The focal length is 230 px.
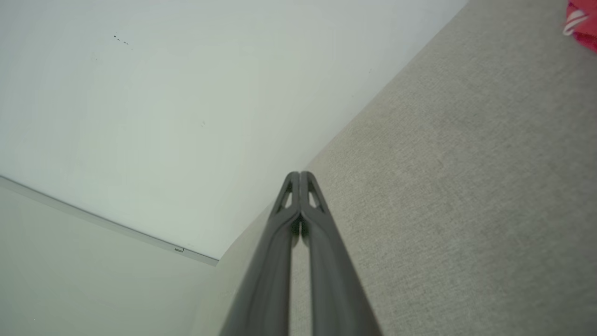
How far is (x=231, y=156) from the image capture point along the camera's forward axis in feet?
2.330

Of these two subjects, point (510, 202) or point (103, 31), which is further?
point (103, 31)

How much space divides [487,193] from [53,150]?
1.139m

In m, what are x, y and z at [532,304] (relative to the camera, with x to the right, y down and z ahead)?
(0.131, 0.078, 0.118)

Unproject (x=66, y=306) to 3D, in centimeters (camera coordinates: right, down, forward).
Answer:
(-78.4, 48.0, 71.8)

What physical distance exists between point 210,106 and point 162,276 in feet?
2.567

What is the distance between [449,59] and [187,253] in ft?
3.850

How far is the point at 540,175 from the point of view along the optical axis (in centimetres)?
14.1

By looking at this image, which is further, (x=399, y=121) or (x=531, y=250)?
(x=399, y=121)

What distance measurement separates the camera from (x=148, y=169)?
763 millimetres

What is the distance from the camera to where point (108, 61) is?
0.565m

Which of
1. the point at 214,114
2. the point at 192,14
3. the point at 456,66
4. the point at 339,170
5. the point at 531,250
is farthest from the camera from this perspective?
the point at 214,114

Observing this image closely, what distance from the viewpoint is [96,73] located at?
58.4 cm

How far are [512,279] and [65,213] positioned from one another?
4.304 ft

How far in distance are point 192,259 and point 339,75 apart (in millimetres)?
1027

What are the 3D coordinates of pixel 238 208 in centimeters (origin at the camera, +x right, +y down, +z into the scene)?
(-22.1, 16.0, 84.7)

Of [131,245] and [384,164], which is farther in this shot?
[131,245]

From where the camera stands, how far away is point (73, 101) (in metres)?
0.633

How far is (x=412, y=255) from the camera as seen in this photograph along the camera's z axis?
0.611ft

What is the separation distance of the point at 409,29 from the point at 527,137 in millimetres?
441

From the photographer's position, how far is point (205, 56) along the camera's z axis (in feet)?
1.788

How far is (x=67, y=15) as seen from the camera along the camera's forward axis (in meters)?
0.505

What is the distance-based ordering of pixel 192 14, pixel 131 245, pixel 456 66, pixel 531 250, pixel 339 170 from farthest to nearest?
1. pixel 131 245
2. pixel 192 14
3. pixel 339 170
4. pixel 456 66
5. pixel 531 250
